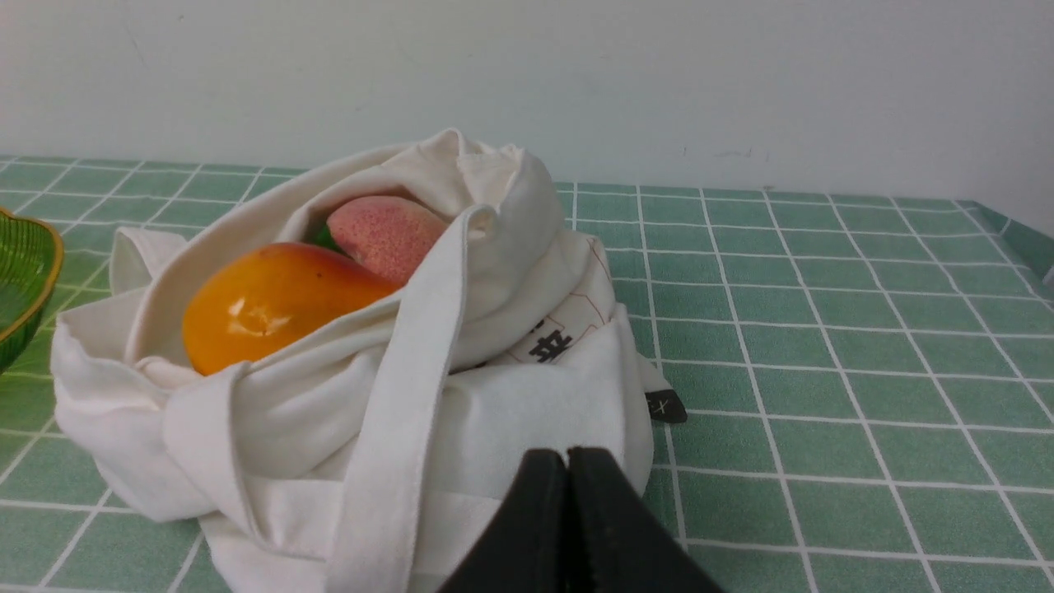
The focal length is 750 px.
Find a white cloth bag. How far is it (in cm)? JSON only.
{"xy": [510, 413], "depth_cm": 25.1}
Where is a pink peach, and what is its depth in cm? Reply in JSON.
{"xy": [387, 235], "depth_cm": 34.6}
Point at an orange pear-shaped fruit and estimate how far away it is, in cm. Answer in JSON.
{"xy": [271, 301], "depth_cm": 28.1}
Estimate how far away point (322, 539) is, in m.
0.223
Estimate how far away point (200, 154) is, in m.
0.591
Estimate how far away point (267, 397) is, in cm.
25.3
